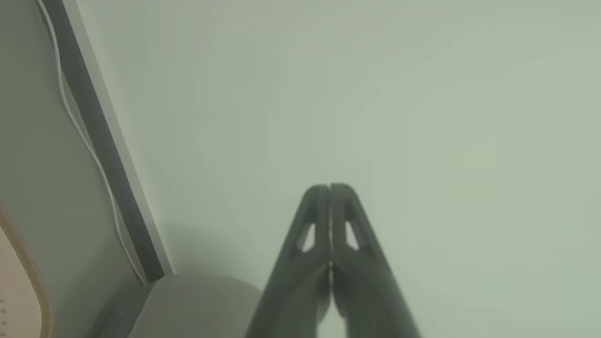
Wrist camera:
The spot at pixel (x=79, y=34) — depth? -> About 74.2 cm.
What's the camera's distance to the spot at pixel (x=139, y=200)? -> About 92.4 cm from the camera.
What's the distance from my viewpoint to the spot at pixel (x=315, y=152)? -> It's about 80.5 cm away.
Is the spot at pixel (x=431, y=168) less than 200 cm from the camera? Write 1 for yes and 0 for no. -> 1
At what distance from the camera does the spot at pixel (x=61, y=335) appear? -> Approximately 73.6 cm.
How far off is the spot at pixel (x=60, y=239) from the spot at pixel (x=79, y=34)? -> Somewhere around 35.9 cm.
How far is the spot at pixel (x=431, y=168) away from the spot at pixel (x=34, y=125)? -> Straight line: 69.9 cm.
Depth estimate for the spot at pixel (x=34, y=125), please. -> That's 70.9 cm.
